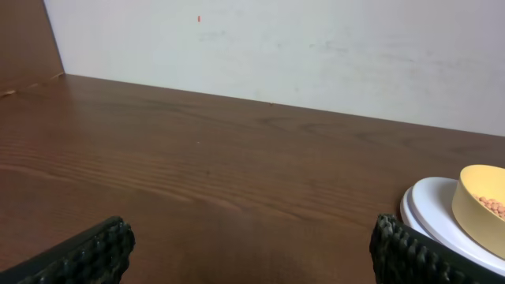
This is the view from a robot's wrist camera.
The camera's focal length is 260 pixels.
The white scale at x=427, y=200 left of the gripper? no
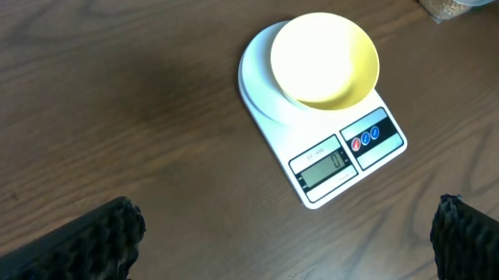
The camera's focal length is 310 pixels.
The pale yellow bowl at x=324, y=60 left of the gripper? no
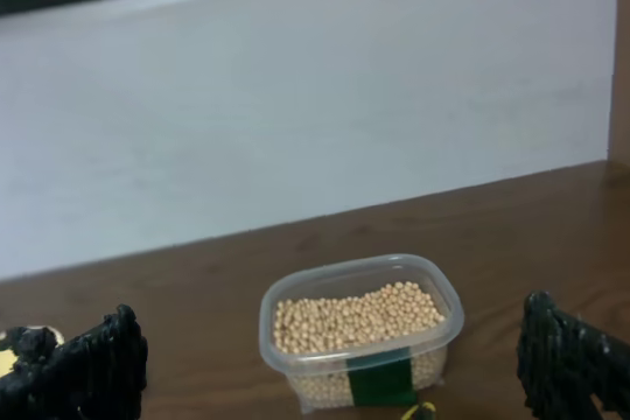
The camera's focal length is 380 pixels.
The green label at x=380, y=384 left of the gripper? no
